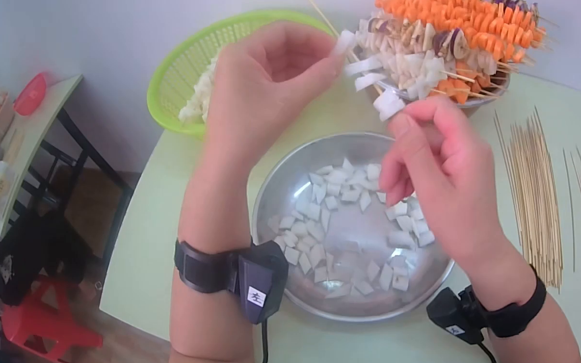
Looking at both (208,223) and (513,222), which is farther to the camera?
(513,222)

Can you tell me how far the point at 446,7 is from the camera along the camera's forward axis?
0.295 meters

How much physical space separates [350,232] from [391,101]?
212mm

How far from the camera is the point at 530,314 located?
0.543ft

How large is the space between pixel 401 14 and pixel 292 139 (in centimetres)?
24.0

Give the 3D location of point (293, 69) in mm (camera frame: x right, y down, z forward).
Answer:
(0, -90, 229)

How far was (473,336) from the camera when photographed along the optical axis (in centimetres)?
21.8

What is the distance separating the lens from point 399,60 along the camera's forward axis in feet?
1.113

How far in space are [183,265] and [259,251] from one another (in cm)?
6.5

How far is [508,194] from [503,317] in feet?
0.819

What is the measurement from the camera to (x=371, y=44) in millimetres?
387

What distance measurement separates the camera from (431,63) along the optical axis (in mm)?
280

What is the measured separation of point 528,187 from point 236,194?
418 millimetres

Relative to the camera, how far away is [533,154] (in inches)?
14.55

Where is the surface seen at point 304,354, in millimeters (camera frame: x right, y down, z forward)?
(6, 212, 323)

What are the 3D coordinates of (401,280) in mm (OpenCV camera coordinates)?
(125, 117, 314)

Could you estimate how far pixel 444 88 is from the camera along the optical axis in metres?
0.302

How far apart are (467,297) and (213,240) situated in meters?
0.222

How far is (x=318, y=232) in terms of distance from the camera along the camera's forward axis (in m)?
0.369
